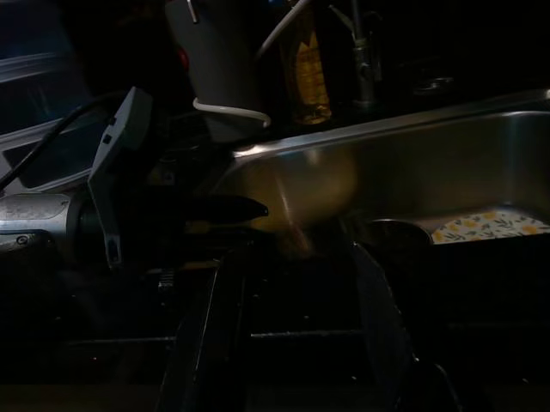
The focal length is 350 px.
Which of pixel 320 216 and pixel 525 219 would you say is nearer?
pixel 525 219

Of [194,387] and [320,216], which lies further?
[320,216]

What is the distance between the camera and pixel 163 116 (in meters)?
0.214

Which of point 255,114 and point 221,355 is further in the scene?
point 255,114

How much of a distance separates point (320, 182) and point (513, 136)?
0.282 m

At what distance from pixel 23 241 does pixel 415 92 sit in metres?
0.552

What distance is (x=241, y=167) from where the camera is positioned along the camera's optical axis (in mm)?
583

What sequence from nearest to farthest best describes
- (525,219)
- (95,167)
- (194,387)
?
(194,387) → (95,167) → (525,219)

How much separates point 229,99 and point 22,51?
13.23 inches

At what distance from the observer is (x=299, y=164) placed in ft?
1.920

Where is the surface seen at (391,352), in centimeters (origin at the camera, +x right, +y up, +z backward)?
(2.5, -3.3, -7.5)

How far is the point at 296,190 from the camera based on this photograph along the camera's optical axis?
602 mm

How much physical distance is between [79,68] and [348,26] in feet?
1.541

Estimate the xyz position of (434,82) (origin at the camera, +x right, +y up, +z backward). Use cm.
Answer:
(25.5, 18.9, -55.6)

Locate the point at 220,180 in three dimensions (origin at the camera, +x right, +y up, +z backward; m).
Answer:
(-0.085, 0.031, -0.543)

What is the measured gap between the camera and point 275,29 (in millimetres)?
523

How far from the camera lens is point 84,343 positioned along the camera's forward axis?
20.5 centimetres

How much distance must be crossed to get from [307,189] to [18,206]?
434mm

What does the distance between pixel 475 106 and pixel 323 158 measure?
9.21 inches

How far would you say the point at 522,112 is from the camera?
1.541 feet

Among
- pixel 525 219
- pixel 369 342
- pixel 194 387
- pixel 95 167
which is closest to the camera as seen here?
pixel 194 387

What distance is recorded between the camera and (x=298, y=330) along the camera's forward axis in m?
0.168

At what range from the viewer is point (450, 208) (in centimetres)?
55.3
